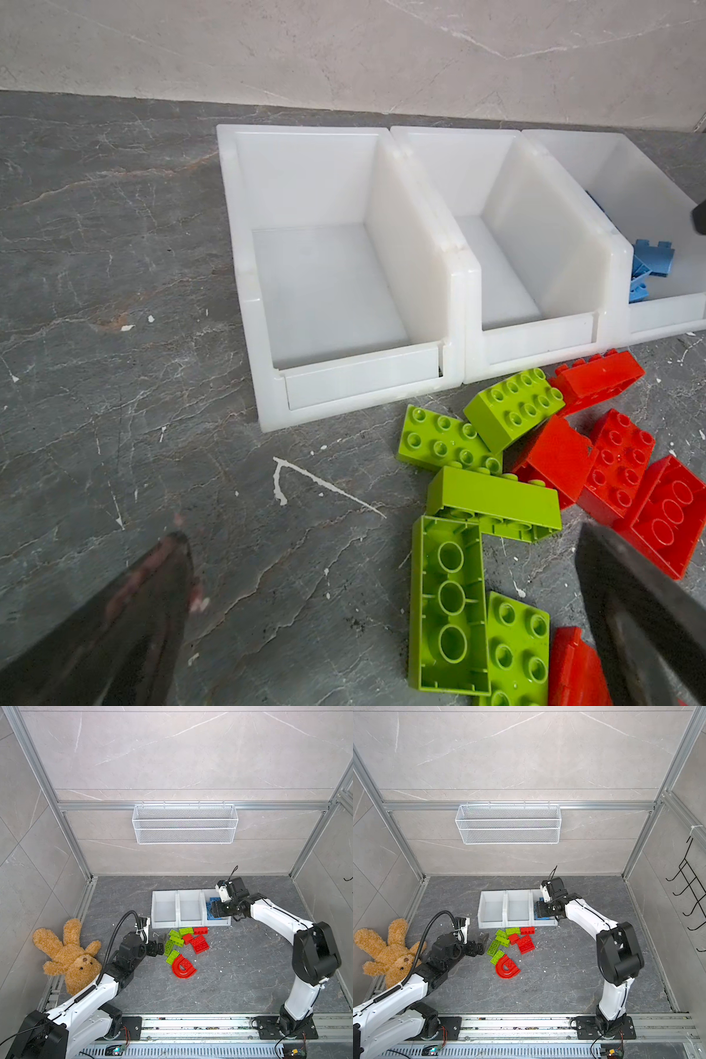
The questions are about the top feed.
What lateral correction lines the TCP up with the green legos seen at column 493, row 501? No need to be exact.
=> Best guess: 5 centimeters right.
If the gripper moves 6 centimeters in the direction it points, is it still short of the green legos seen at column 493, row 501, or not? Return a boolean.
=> true
